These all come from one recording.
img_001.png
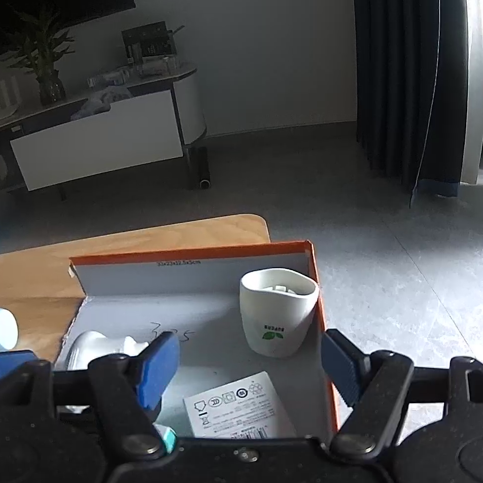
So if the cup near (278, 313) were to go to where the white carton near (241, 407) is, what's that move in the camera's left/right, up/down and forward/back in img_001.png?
left 23mm / down 52mm / back 30mm
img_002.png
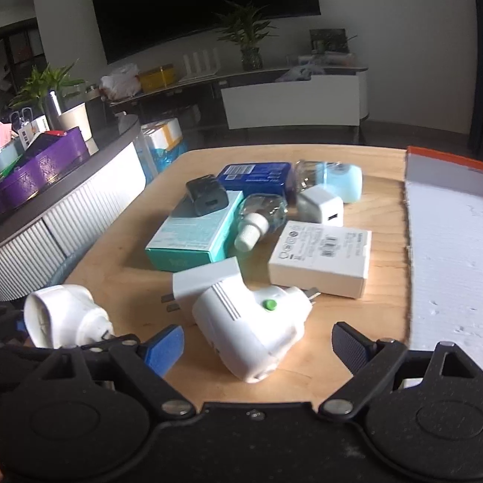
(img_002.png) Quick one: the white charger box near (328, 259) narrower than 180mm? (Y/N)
Y
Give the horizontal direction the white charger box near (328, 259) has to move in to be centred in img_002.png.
left
